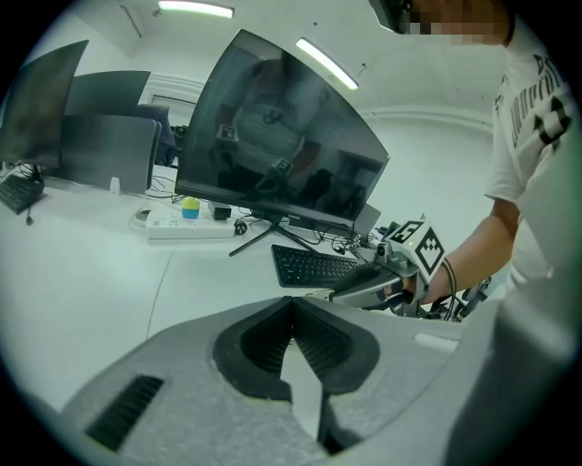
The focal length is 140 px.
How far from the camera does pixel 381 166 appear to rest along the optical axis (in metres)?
0.451

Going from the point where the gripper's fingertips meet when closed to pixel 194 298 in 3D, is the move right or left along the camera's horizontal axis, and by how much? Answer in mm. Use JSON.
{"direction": "left", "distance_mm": 162}

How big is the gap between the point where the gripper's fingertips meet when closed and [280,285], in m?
0.190

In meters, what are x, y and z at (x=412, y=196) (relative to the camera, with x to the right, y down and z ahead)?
(1.910, -0.521, 1.704)

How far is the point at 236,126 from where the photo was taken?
22.0 cm

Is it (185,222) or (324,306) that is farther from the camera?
(185,222)

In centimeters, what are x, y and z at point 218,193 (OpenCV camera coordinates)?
(-15.8, -7.9, 27.8)

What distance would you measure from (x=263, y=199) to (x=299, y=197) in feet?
0.341

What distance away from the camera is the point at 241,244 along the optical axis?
1.191 ft

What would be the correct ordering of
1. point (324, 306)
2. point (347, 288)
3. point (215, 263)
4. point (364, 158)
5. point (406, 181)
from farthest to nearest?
point (406, 181) > point (364, 158) > point (215, 263) > point (347, 288) > point (324, 306)

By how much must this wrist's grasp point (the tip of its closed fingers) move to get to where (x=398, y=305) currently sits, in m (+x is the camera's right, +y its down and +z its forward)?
(0.166, 0.069, 0.060)

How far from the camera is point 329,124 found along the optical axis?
28.8 centimetres

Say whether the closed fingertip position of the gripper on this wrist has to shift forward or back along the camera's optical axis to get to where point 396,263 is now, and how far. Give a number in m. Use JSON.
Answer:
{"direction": "forward", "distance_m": 0.062}

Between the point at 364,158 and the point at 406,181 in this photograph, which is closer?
the point at 364,158

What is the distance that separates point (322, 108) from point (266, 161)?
0.617ft

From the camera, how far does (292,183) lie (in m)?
0.343

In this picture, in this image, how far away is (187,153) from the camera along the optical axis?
8.13 inches

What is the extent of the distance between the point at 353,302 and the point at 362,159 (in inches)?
16.93

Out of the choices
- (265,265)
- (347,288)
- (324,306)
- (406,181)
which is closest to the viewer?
(324,306)

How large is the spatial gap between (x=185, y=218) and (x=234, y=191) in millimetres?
151

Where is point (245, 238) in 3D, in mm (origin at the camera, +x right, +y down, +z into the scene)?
(-134, 28, 394)

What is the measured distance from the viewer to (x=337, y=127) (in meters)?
0.302

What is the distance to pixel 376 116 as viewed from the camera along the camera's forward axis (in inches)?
80.46

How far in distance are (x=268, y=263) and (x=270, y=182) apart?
200mm

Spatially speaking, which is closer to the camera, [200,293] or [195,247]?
[200,293]

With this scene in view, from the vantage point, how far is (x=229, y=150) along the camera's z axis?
0.240 metres

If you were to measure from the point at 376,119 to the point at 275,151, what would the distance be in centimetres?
345.7
